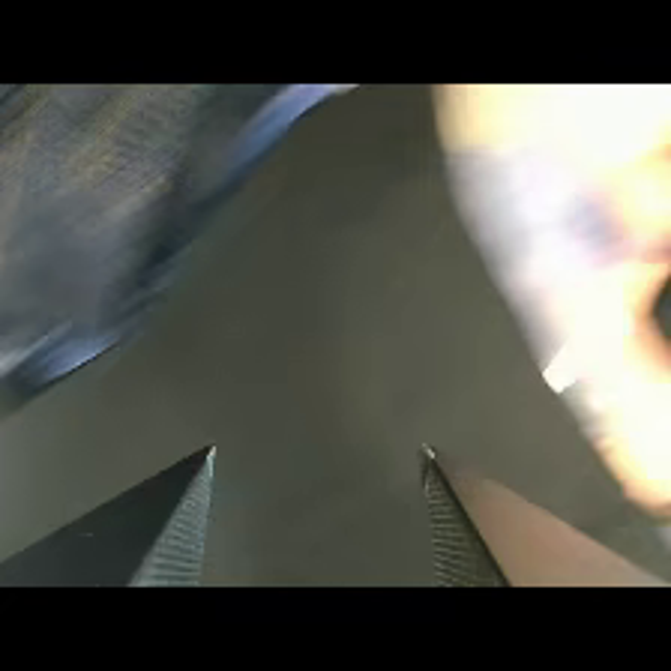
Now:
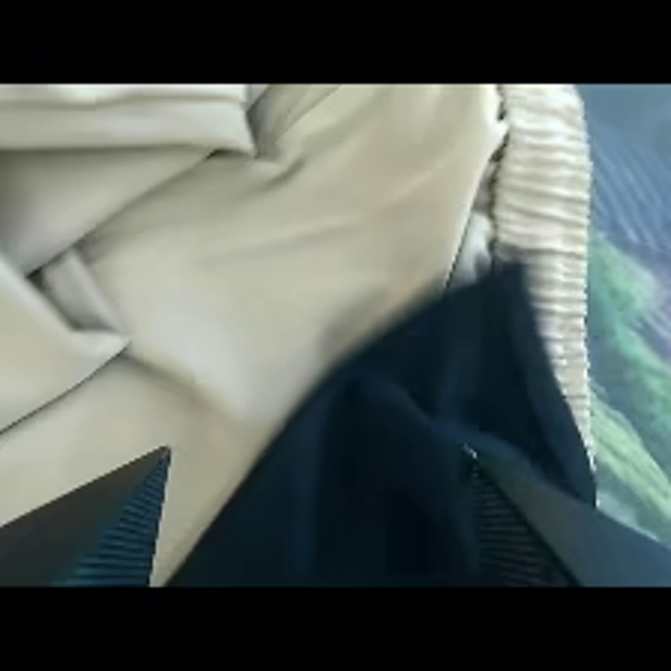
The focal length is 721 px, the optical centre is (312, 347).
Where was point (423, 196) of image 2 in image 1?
out of view
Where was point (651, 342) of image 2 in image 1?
out of view
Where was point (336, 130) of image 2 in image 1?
out of view
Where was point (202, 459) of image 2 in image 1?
out of view
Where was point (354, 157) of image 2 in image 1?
out of view
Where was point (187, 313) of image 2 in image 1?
out of view
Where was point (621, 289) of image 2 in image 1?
out of view
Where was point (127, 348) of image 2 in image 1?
out of view
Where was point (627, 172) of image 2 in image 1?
out of view
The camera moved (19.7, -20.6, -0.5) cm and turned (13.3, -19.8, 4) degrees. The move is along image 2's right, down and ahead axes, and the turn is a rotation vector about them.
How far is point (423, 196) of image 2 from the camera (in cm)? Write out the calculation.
Same point in image 1: out of view, so can't triangulate
Depth by eye: about 26.8 cm
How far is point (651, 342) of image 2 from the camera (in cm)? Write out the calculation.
Same point in image 1: out of view, so can't triangulate
Depth by eye: about 34.4 cm
